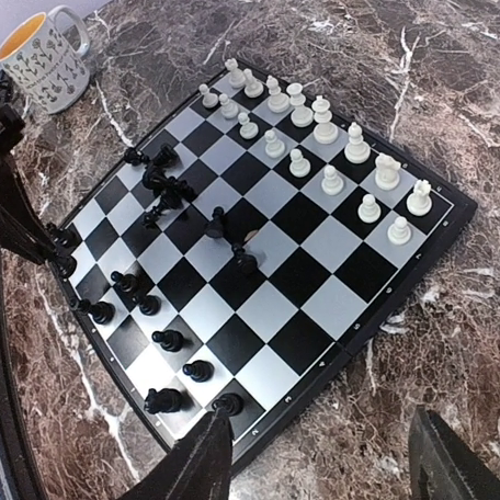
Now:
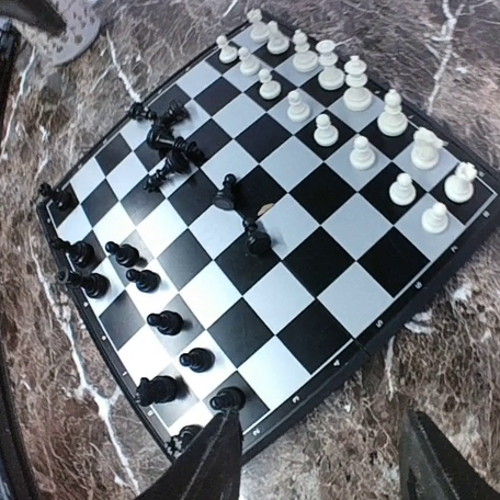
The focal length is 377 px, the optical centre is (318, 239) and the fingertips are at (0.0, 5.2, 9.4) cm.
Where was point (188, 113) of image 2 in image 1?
[177, 155]
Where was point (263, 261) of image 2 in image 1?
[252, 280]
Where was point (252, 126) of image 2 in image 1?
[235, 164]
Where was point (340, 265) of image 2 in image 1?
[319, 279]
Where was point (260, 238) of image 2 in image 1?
[247, 261]
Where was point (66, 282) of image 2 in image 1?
[76, 309]
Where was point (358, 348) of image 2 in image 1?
[339, 349]
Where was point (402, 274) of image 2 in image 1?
[374, 282]
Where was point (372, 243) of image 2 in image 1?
[345, 258]
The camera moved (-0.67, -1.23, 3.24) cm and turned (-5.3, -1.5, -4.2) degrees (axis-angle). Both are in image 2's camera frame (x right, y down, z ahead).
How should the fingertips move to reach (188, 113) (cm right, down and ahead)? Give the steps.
In image 1: (177, 155)
Lens distortion: too large to triangulate
Estimated depth ≈ 27.7 cm
Right of the camera ≈ -10.4 cm
Down from the camera ≈ -10.1 cm
From the fingertips = (right, down, depth) - fingertips = (-10.4, -10.1, 27.7) - (0.0, 5.2, 9.4) = (-10.4, -15.3, 18.3) cm
Would closing now pinch that exact spot? no
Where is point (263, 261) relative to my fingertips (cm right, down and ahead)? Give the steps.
In image 1: (252, 280)
Lens distortion: small
With the camera's turn undone = (252, 280) rotated by (5.3, 1.5, 4.2) degrees = (261, 240)
Parallax in y = 240 - 261 = -21 px
Pixels from centre = 240 - 239 = 1 px
Depth = (focal length * move down - pixels from centre * move ahead) / parallax = (377 * (-1.23) - 1 * 3.24) / (-21) = (-463.71 - 3.24) / (-21) = -466.95 / (-21) = 22.2 cm
Right of the camera = (x - centre x) * depth / focal length = (263 - 318) * 22.2 / 377 = -3.2 cm
Down from the camera = (y - centre y) * depth / focal length = (261 - 239) * 22.2 / 377 = 1.3 cm
From the fingertips = (right, down, depth) - fingertips = (-3.2, 1.3, 22.2) - (0.0, 5.2, 9.4) = (-3.2, -3.9, 12.8) cm
Would closing now pinch that exact spot? no
